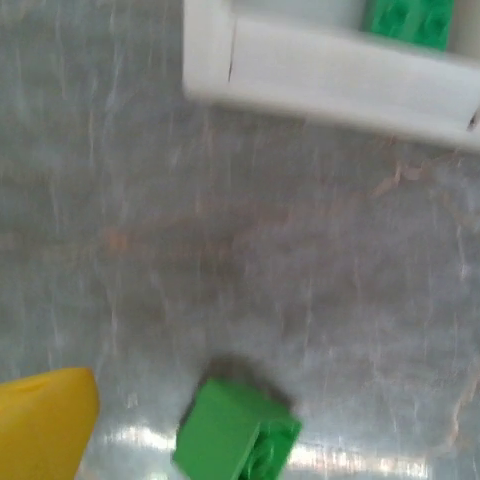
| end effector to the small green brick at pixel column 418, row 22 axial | 11.0 cm. |
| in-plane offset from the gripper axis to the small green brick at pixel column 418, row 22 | 5.2 cm right; 8.3 cm up. |
